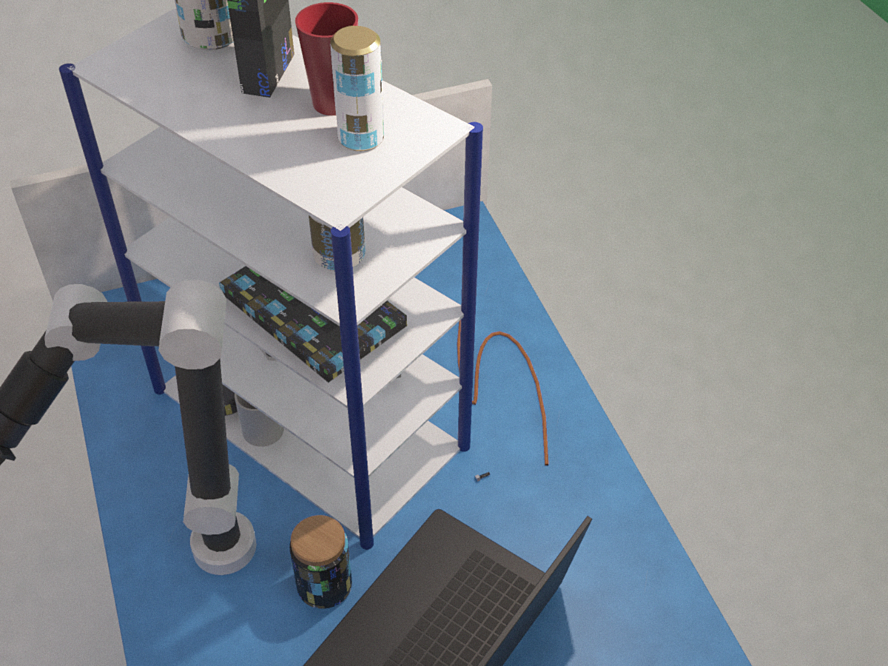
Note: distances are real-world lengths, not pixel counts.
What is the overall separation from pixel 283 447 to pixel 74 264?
51.4 centimetres

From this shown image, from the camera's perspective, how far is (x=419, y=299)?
154.2 centimetres

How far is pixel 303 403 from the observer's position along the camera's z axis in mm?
1616

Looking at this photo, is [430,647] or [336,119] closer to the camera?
[336,119]

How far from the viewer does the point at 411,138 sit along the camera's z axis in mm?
1285

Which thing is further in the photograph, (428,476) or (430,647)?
(428,476)

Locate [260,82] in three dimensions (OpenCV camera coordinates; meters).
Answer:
(-0.216, -0.295, 1.319)

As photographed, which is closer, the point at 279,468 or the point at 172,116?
the point at 172,116

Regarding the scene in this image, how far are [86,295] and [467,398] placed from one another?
0.56 metres

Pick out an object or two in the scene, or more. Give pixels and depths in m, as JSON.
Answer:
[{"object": "jar", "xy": [320, 562], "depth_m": 1.482}]

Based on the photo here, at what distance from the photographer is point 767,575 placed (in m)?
2.49

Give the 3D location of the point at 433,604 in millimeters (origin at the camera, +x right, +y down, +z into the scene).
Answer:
(-15, 380, 1566)

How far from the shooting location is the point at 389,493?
1698 mm

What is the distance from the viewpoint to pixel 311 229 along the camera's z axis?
52.07 inches

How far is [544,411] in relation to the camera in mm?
1804

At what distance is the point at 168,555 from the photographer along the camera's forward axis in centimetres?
163.1

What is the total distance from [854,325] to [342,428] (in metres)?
1.89

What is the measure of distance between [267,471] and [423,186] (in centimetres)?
64.2
